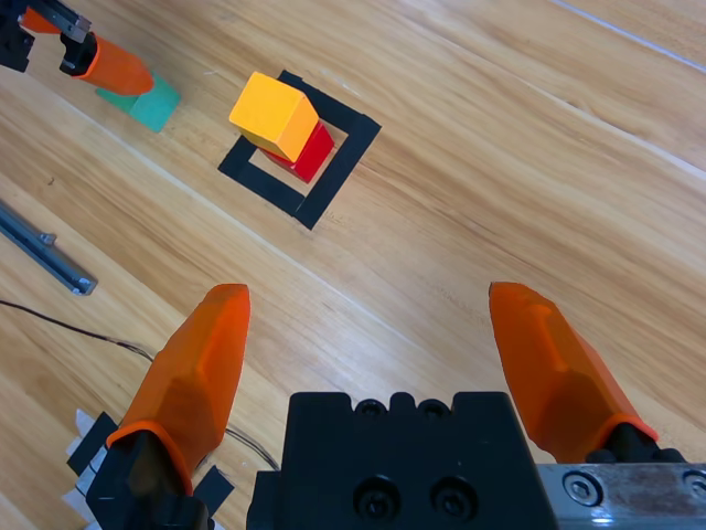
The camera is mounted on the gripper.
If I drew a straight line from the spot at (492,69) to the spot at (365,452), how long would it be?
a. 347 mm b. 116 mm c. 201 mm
a.
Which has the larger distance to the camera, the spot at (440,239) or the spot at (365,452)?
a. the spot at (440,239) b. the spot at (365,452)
a.
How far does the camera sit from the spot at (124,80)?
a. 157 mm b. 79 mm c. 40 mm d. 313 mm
d.
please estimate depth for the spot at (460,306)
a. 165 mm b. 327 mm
b.
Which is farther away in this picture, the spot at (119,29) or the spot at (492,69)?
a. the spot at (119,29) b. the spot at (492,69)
a.
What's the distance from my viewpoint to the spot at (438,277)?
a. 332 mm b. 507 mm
a.
